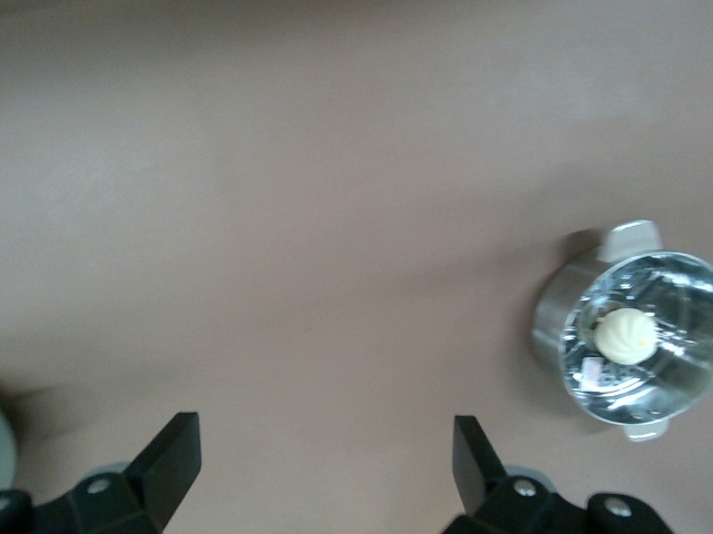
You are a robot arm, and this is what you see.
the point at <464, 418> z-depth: 147 millimeters
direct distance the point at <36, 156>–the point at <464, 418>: 585 millimeters
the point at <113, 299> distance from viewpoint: 552 millimeters
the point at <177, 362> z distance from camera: 578 millimeters
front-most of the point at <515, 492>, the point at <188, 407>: the point at <515, 492>
